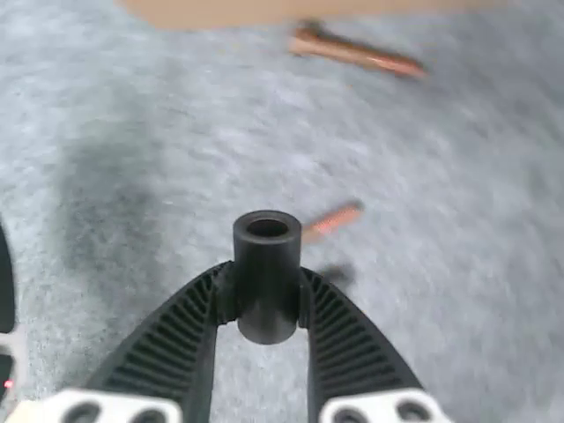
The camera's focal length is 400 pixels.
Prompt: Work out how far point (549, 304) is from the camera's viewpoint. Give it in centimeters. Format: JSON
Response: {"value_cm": 24.7}

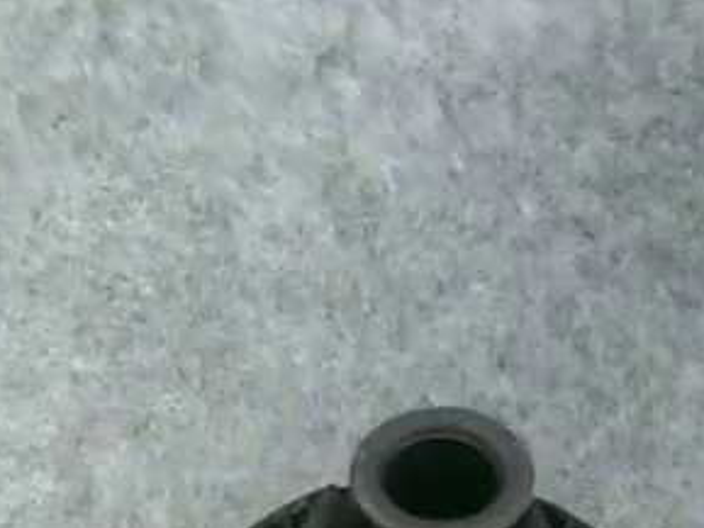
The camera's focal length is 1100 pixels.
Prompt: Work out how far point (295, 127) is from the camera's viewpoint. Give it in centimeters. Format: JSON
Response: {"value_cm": 26.8}

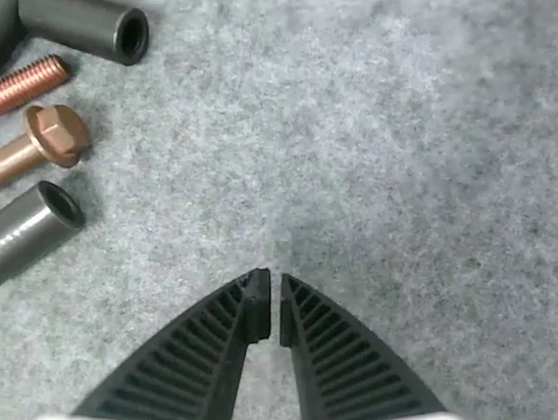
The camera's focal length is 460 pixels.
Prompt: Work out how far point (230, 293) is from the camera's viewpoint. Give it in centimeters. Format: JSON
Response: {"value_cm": 11.8}

